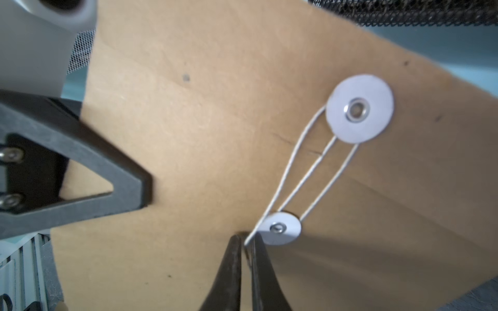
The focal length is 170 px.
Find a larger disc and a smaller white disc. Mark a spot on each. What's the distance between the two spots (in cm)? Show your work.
Larger disc: at (360, 109), depth ≈ 6.5 cm
Smaller white disc: at (281, 228), depth ≈ 8.6 cm
Difference in the image plane ≈ 5.6 cm
Depth difference = 8.6 − 6.5 = 2.1 cm
Distance = √(difference in the image plane² + depth difference²) = √(5.6² + 2.1²) = 6.0 cm
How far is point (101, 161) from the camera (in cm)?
7.9
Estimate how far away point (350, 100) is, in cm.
6.4
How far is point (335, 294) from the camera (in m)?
0.100
